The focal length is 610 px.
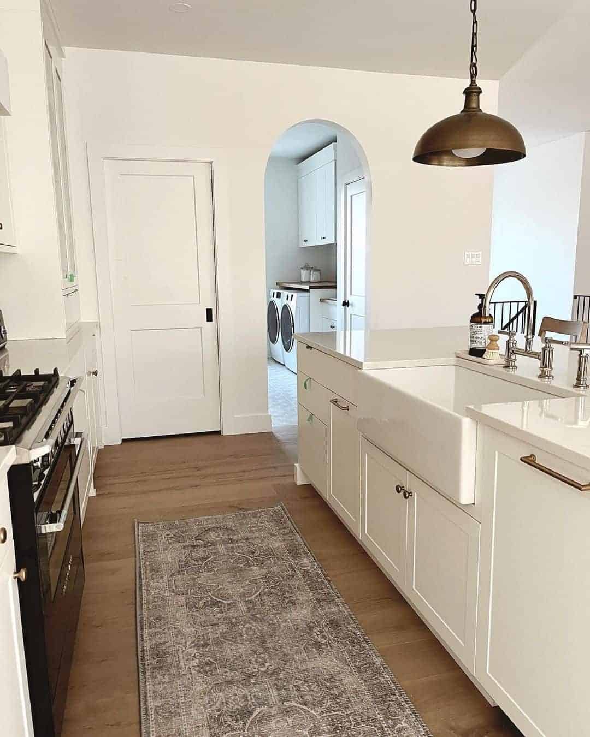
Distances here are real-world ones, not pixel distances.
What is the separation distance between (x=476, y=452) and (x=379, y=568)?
1.04m

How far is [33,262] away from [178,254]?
4.39 ft

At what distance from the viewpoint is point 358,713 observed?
1.67 m

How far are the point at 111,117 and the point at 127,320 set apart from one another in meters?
1.34

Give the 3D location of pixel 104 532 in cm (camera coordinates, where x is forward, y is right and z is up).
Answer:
(286, -90, -77)

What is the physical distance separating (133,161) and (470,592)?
356 centimetres

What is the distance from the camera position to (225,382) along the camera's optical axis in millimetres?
4449

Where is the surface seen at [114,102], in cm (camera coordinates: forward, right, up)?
(397, -118, 174)

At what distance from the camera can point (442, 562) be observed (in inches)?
69.9

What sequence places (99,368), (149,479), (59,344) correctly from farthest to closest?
(99,368)
(149,479)
(59,344)

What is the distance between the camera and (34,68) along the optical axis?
9.70 feet

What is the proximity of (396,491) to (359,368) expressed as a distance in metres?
0.54

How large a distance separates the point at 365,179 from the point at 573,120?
337 cm

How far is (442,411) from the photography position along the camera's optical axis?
5.44ft

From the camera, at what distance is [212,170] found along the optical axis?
4203 mm

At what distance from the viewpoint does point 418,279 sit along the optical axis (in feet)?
15.6

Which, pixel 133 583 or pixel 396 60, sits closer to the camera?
pixel 133 583

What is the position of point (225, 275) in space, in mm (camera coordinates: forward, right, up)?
(4328, -492, 660)

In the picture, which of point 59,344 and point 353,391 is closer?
point 353,391

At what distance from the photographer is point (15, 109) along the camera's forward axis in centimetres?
297

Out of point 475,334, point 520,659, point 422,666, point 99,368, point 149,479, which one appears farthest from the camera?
point 99,368

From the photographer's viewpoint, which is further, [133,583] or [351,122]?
[351,122]

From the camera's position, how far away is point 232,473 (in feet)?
12.0
